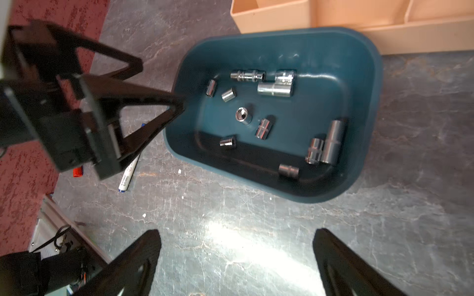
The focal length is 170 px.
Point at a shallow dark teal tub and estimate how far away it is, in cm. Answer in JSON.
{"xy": [333, 57], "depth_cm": 19.0}
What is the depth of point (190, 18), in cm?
36.3
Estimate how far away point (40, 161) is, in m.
0.522
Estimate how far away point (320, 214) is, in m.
0.202
